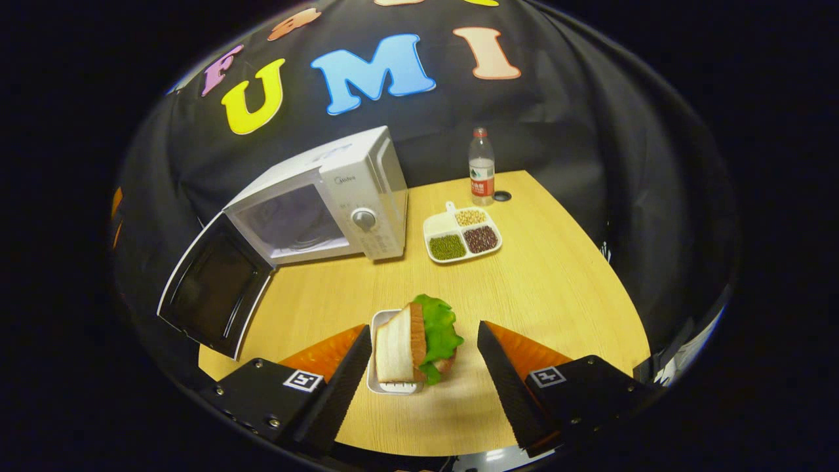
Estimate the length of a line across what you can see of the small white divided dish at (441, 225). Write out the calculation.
Physical size ≈ 15.8 cm
Opposite edges: (424, 237), (494, 222)
Apparent size = √((494 − 424)² + (237 − 222)²) = 72 px
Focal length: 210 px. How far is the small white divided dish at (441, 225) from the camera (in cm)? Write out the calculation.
Depth = focal length × physical size ÷ apparent size = 210 × 15.8 ÷ 72 = 46.1 cm
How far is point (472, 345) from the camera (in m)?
0.266
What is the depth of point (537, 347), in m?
0.094
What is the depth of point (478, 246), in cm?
40.3
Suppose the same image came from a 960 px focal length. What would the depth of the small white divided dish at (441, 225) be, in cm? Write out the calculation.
Depth = focal length × physical size ÷ apparent size = 960 × 15.8 ÷ 72 = 210.7 cm
